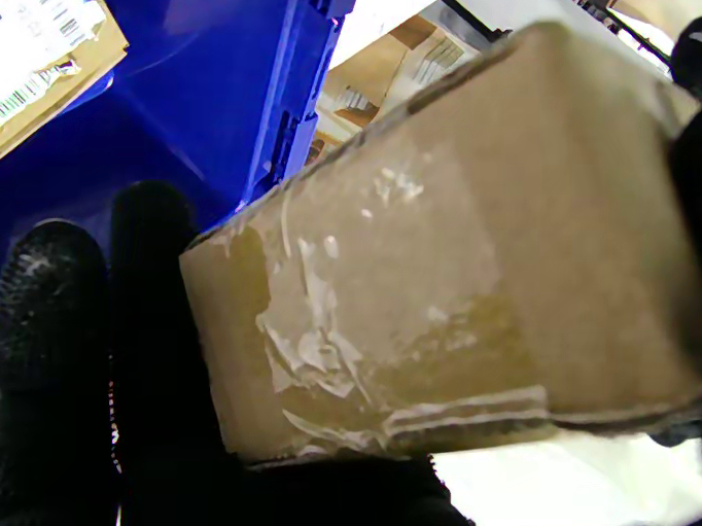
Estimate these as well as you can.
Width of the box near column 449, row 299 please. Answer: Just about 0.047 metres.
What's the depth to the box near column 449, row 299? Answer: 0.071 metres, roughly.
